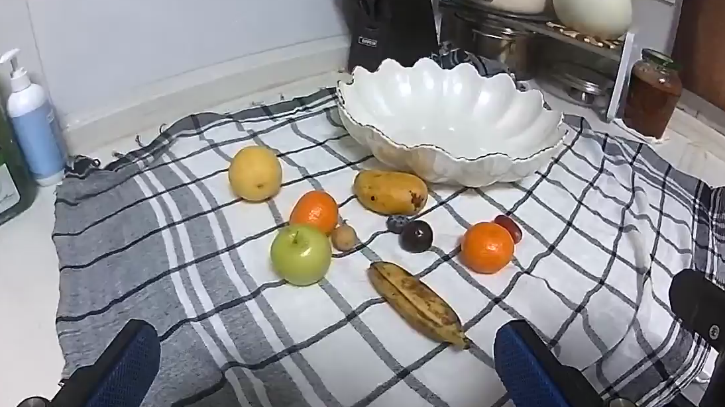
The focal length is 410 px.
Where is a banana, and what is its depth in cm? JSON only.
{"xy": [410, 296], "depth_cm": 29.1}
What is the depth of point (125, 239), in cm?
37.4
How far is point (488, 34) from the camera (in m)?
0.664
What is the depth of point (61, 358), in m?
0.265
